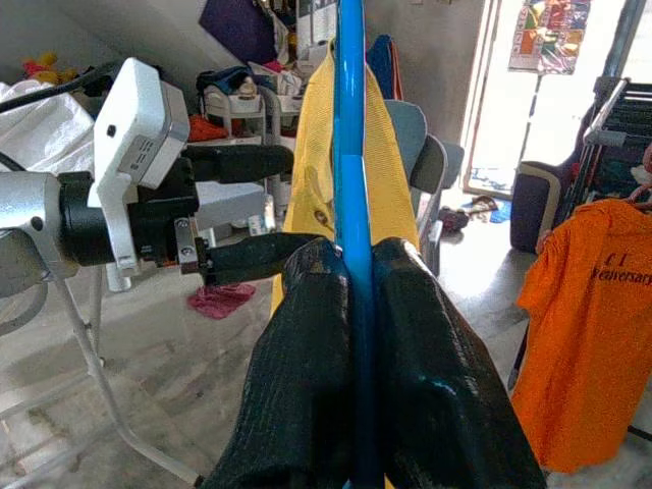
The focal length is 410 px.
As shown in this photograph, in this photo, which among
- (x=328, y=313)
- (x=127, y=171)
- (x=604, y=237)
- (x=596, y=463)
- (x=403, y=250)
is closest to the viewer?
(x=328, y=313)

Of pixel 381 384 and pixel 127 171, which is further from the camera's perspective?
pixel 127 171

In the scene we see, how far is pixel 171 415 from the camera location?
41.47 inches

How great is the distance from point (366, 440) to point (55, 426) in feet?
4.103

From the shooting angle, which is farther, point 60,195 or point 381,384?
point 60,195

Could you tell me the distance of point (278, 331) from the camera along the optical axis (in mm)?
65

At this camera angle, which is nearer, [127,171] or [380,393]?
[380,393]

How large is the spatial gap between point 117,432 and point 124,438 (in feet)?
0.381

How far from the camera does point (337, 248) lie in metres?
0.091

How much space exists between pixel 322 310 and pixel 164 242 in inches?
7.30

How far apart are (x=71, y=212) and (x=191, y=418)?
0.976 m

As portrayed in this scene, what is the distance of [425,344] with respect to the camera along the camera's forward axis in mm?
61

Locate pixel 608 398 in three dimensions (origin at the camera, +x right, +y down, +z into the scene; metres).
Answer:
(0.581, 0.318, 0.841)

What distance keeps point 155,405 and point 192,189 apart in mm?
1036

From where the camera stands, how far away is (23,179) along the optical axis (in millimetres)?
208

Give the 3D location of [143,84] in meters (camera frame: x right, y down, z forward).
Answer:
(-0.077, -0.067, 0.172)

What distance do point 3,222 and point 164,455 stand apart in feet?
3.023

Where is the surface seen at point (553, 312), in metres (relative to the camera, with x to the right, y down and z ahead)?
(0.404, 0.122, 0.726)

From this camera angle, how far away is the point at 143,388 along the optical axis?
1.121m

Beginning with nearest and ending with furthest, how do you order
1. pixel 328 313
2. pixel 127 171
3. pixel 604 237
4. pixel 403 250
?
1. pixel 328 313
2. pixel 403 250
3. pixel 127 171
4. pixel 604 237

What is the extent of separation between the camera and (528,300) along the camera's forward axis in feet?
2.408

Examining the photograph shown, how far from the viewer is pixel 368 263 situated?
8.7 centimetres

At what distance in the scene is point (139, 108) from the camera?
0.165 metres
